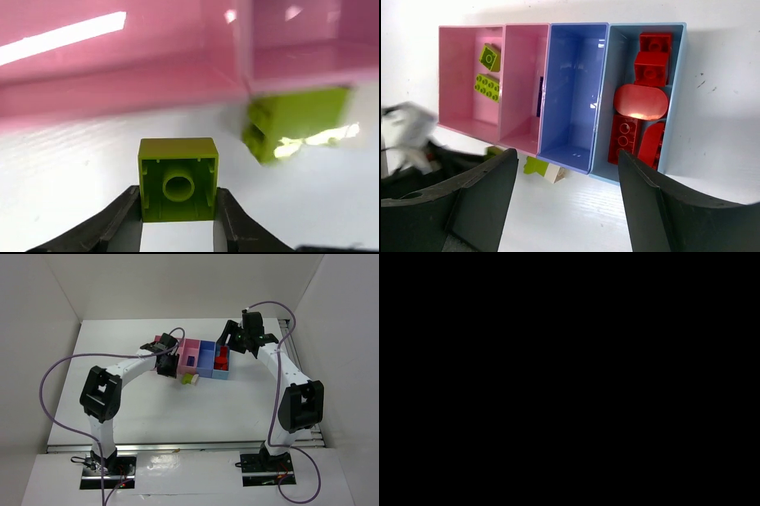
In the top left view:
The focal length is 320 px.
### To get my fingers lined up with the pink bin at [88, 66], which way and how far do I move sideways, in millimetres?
Just about 46 mm left.

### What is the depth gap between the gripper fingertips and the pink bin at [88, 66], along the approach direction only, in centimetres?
6.2 cm or so.

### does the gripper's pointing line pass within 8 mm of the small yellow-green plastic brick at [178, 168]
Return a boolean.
false

